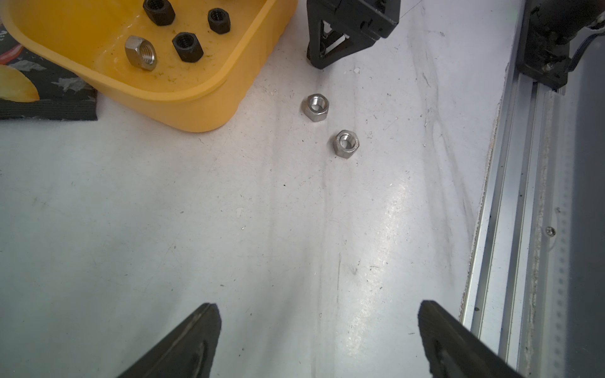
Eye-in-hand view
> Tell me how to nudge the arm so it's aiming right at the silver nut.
You'd go 15.6 cm left and 10.4 cm up.
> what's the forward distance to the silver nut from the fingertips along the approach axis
Approximately 16.6 cm.
